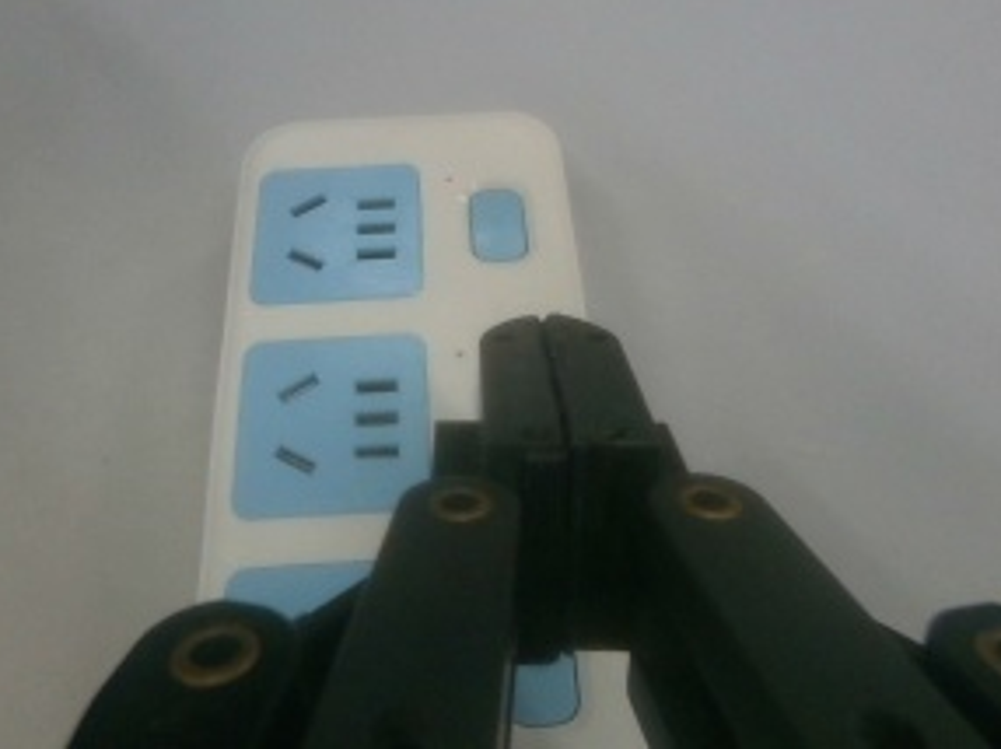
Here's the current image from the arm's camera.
The small blue switch at 495,225 lies at roughly 158 millimetres from the camera.
The breadth of the small blue switch at 495,225 is about 12 millimetres.
